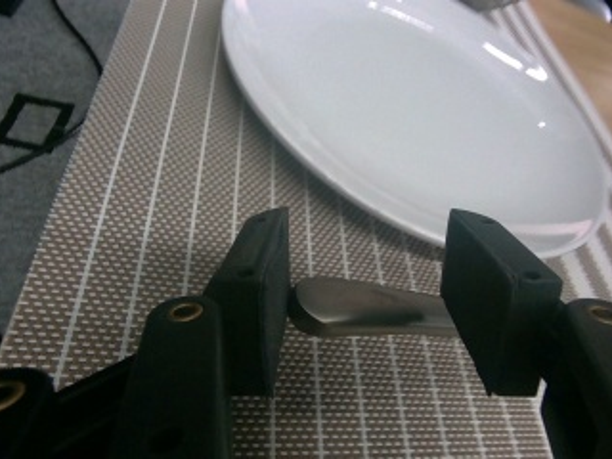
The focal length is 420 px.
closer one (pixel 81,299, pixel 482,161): pixel 81,299
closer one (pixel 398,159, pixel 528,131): pixel 398,159
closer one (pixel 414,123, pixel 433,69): pixel 414,123
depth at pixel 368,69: 21.0 cm
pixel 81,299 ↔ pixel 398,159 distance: 13.0 cm
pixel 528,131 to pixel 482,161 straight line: 5.1 cm
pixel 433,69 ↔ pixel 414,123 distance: 5.5 cm
